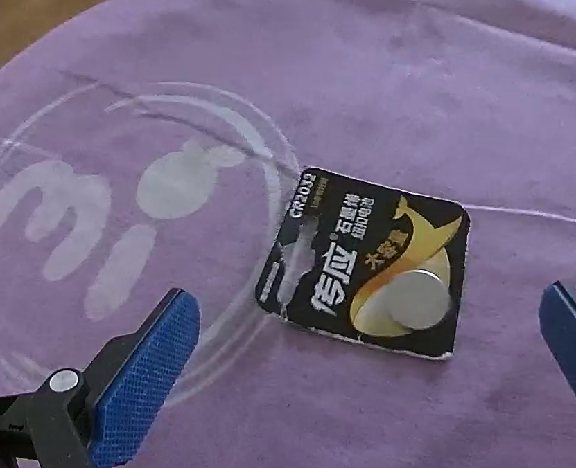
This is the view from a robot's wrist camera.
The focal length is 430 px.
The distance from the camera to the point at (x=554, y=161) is 15.4 centimeters.
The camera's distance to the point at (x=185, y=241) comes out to 15.2 centimeters.
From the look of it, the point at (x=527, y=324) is 12.3 centimeters from the camera.
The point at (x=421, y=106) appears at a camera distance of 17.5 centimeters.
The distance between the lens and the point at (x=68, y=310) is 14.1 centimeters.
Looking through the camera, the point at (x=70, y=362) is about 13.1 centimeters away.
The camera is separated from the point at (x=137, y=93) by 19.1 centimeters.
